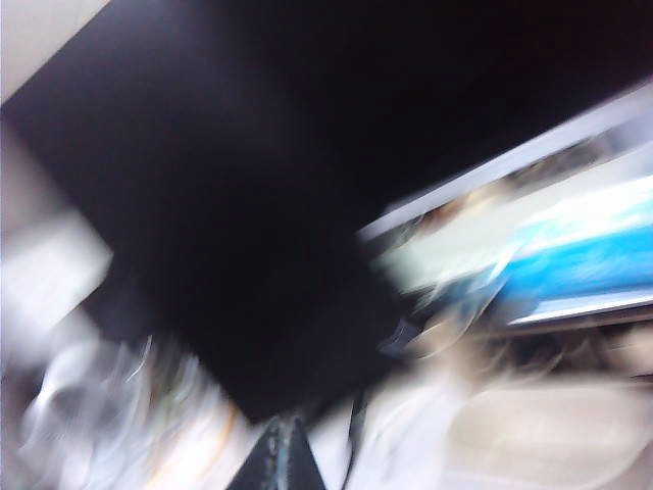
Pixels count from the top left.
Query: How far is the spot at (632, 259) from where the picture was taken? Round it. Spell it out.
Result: thirty-seven centimetres
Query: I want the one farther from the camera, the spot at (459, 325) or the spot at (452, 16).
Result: the spot at (459, 325)
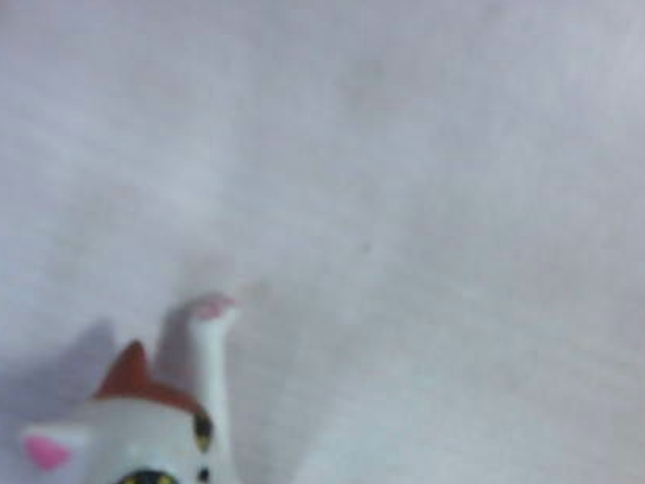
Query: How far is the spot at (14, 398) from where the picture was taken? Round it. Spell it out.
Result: ten centimetres
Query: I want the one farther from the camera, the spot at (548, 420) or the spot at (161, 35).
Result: the spot at (548, 420)
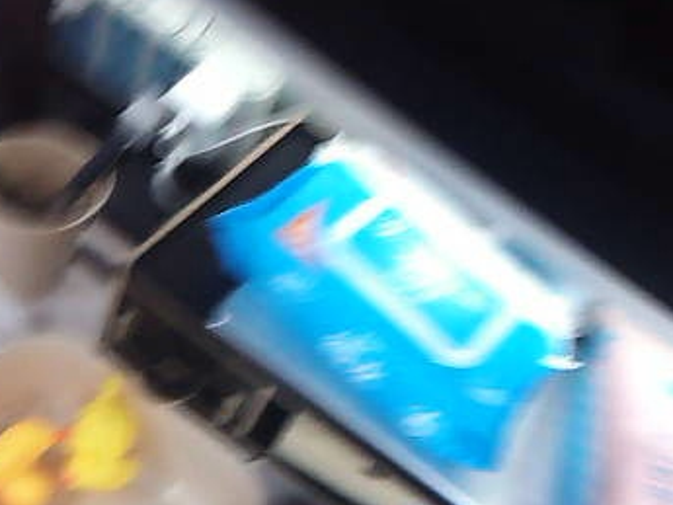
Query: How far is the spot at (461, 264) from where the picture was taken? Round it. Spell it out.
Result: fifty-five centimetres
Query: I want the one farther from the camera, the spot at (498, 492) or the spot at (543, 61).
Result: the spot at (498, 492)
